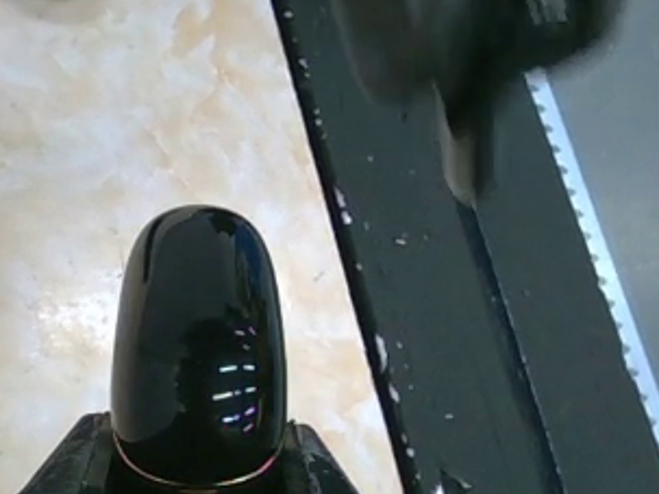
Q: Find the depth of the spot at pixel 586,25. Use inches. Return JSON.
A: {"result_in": 3.9}
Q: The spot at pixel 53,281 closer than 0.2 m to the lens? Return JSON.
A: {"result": false}
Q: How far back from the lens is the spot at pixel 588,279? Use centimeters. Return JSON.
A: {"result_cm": 43.7}
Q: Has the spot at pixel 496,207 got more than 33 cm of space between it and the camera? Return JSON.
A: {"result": true}
